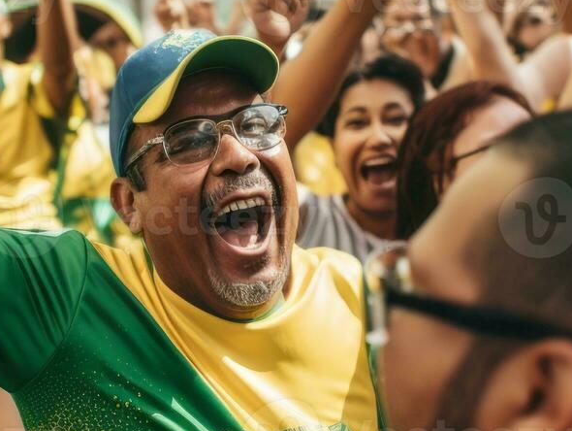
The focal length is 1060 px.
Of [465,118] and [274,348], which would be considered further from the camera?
[465,118]

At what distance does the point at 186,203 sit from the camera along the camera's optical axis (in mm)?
1898

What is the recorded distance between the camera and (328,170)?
4.94m

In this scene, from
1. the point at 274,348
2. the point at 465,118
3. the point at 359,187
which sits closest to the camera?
the point at 274,348

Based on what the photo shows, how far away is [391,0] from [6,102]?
2214 millimetres

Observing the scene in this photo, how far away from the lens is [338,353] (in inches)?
75.2

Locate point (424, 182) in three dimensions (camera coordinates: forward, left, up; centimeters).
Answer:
(299, -39, 9)

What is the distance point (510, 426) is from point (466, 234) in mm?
173

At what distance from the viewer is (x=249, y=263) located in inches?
74.4

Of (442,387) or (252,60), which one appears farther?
(252,60)

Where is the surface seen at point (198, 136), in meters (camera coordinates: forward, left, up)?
(1.93, 0.16, 0.14)

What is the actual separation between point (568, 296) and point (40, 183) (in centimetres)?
439

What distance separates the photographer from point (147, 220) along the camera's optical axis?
193 cm

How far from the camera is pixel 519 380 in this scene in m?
0.88

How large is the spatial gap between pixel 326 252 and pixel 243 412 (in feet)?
1.76

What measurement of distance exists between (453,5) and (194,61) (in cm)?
243

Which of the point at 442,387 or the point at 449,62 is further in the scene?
the point at 449,62

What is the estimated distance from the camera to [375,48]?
6.67 m

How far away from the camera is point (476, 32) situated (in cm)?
400

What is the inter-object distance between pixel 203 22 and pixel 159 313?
4.79 m

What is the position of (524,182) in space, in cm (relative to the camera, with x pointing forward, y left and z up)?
(92, -21, 3)

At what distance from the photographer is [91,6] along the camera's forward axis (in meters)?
6.94

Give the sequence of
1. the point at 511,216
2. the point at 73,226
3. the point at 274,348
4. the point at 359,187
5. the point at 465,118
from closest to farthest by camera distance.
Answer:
the point at 511,216, the point at 274,348, the point at 465,118, the point at 359,187, the point at 73,226
